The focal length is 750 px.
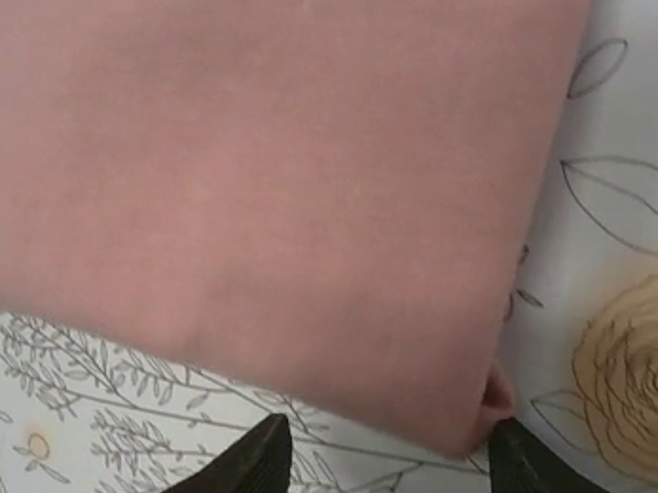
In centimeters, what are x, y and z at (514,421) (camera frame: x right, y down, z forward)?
(3.5, 3.3, 13.5)

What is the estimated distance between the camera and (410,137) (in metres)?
0.122

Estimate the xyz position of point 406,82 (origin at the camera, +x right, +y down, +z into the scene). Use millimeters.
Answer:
(13, -26, 122)

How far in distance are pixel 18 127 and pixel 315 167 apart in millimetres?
76

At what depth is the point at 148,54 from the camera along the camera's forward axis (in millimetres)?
150

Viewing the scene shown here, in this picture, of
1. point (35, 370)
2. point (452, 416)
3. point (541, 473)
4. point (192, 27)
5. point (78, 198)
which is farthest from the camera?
point (35, 370)

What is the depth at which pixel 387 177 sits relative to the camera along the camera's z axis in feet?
0.410

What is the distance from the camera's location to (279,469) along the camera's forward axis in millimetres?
130

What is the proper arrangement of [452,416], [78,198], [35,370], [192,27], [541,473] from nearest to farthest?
[541,473], [452,416], [192,27], [78,198], [35,370]

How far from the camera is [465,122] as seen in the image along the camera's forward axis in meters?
0.117

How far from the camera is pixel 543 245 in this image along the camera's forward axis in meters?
0.136

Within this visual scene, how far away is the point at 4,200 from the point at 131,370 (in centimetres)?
5.1

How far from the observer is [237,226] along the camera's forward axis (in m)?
0.143

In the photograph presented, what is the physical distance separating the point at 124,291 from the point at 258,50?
5.8 cm

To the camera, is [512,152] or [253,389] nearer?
[512,152]

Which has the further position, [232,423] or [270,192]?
[232,423]

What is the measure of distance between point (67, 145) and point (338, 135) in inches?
2.58

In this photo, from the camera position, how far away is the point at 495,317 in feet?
0.386

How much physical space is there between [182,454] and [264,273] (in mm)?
75

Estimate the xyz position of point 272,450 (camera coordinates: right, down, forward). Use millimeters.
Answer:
(-9, 34, 123)

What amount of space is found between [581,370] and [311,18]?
0.079m

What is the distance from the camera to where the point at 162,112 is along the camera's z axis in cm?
15.0

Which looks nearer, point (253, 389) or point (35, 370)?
point (253, 389)
